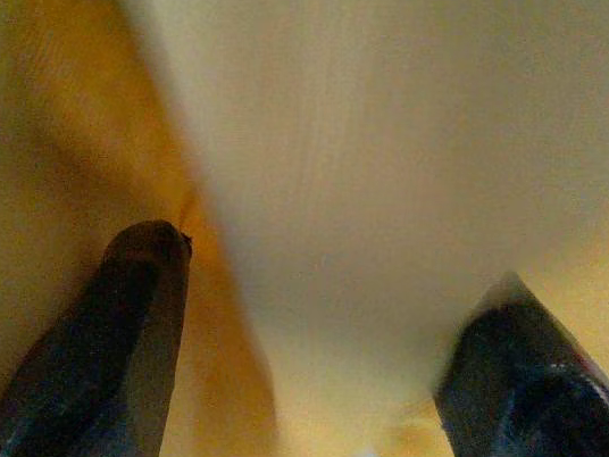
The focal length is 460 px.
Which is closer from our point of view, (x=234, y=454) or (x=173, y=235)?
(x=173, y=235)

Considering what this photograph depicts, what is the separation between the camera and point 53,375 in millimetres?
57

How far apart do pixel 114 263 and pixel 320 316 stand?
0.033 meters

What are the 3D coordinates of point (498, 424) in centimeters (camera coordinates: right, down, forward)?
(2.9, 2.9, 6.9)

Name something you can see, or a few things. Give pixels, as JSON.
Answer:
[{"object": "yellow cloth", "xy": [358, 133]}]

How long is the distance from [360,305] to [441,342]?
0.013 m

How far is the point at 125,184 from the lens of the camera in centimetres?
8.1

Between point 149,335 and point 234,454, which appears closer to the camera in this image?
point 149,335

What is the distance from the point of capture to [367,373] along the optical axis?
0.071 meters

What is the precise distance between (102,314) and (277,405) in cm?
4.6

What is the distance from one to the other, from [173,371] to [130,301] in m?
0.025

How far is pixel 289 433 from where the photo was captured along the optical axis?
10.3 cm

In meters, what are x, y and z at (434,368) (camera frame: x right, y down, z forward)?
(0.020, 0.021, 0.069)

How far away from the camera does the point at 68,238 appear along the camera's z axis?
2.88 inches

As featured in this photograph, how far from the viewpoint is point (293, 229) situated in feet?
0.198

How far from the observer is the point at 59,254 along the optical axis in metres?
0.075

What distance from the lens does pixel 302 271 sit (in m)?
0.063
